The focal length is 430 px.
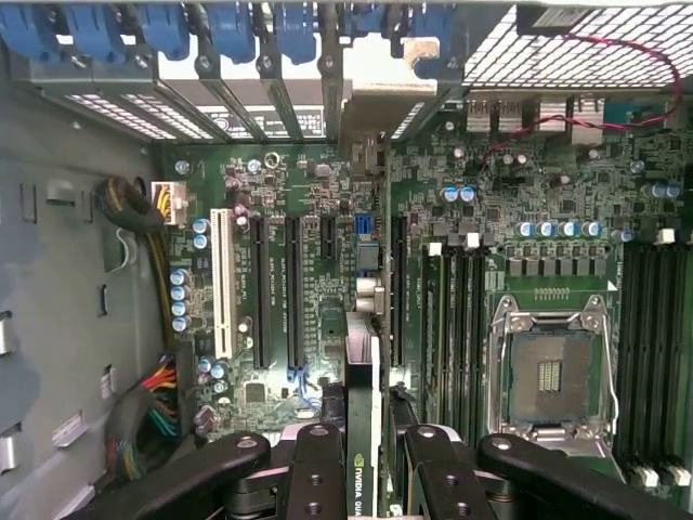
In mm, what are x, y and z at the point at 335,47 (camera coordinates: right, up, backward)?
(-3, 72, -140)

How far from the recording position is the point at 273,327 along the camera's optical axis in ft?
0.85

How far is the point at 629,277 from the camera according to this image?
0.26 meters

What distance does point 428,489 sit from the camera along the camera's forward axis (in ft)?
0.26

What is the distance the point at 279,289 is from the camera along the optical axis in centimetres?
25.6

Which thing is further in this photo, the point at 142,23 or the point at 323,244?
the point at 323,244

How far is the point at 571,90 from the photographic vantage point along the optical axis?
0.21 meters

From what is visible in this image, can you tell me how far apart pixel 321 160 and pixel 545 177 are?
13.4cm

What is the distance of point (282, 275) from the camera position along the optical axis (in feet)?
0.84

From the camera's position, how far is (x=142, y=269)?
236mm

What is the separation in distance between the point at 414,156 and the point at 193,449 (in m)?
0.21

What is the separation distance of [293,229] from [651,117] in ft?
0.71

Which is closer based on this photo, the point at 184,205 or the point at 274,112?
the point at 274,112

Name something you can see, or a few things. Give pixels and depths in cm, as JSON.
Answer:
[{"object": "gpu", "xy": [363, 378], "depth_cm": 12.9}, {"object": "motherboard", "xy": [541, 195], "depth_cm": 25.5}]

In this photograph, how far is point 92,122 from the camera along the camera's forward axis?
0.19 meters

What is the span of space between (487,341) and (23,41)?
0.26 metres

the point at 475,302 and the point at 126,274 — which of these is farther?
the point at 475,302

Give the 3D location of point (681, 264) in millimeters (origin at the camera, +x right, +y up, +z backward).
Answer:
(206, 0, -258)
